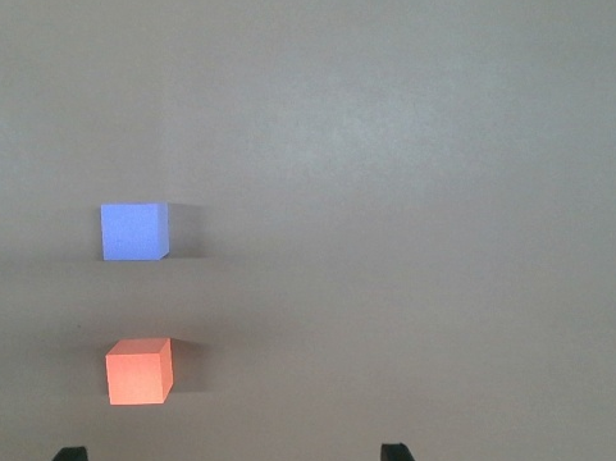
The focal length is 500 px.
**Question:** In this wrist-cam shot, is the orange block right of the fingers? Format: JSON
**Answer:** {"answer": false}

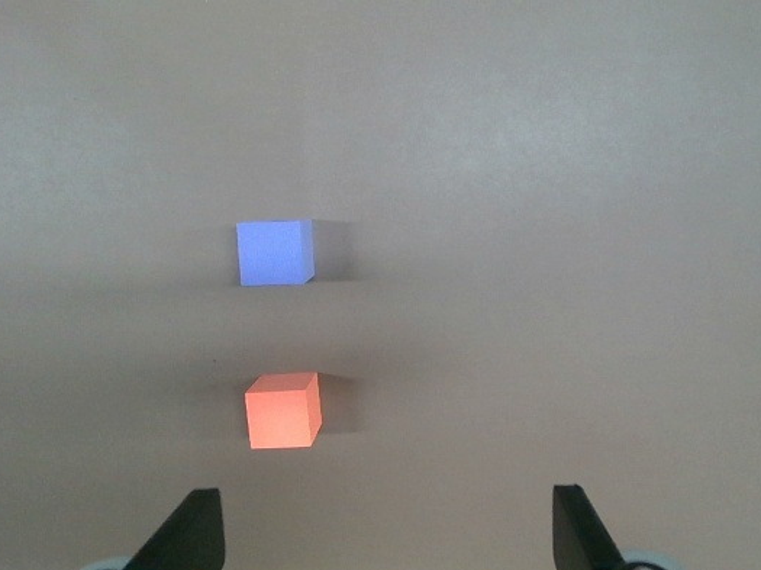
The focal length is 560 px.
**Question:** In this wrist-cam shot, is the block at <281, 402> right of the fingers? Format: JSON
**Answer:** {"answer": false}

